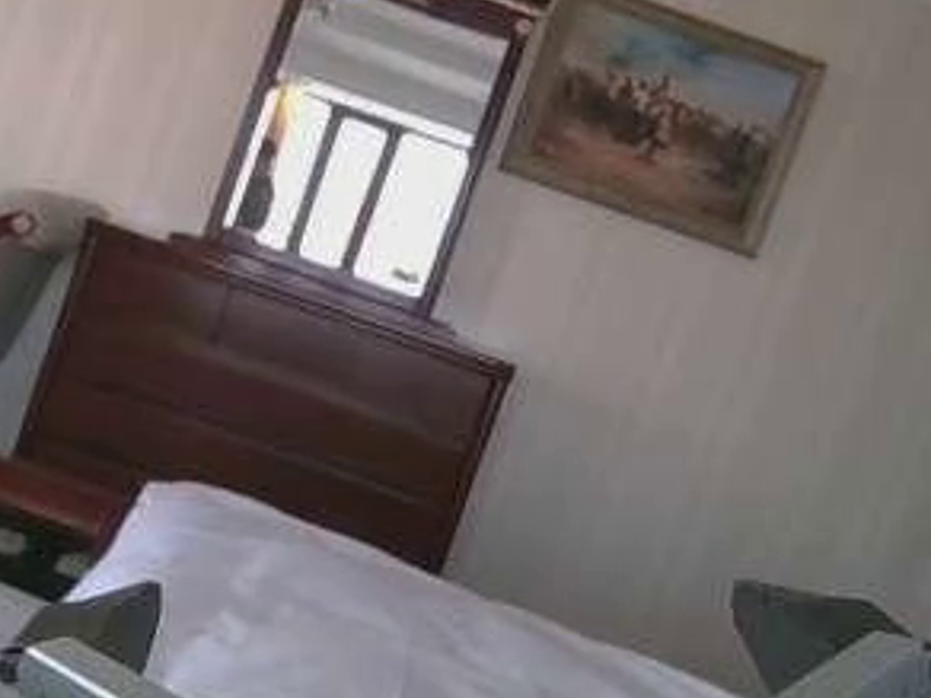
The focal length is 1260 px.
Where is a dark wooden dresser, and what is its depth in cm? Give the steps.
Location: (202, 364)
Opposite edges: (58, 330), (473, 468)
Size in pixels = √((473 - 58)² + (468 - 330)²) = 437 px
Actual size ≈ 113.3 cm
Distance = focal length · actual size / size in pixels = 1260 · 113.3 / 437 = 326.7 cm
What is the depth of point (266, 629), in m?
1.32
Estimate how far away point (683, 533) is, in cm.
375.4
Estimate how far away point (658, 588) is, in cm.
375.8
